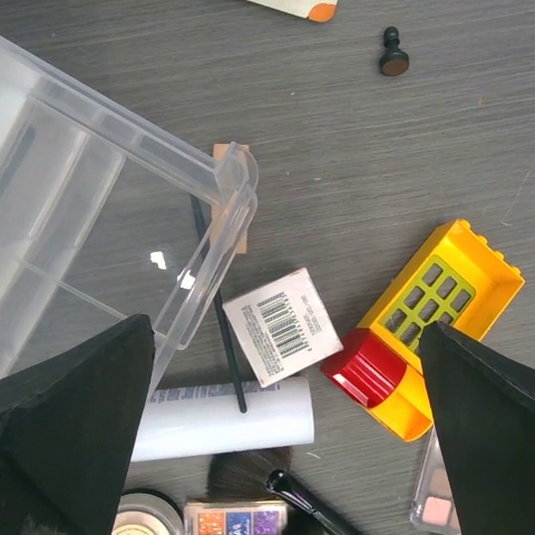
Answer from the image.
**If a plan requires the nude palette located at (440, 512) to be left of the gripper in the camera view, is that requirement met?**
No.

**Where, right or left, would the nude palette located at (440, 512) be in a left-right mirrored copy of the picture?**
Left.

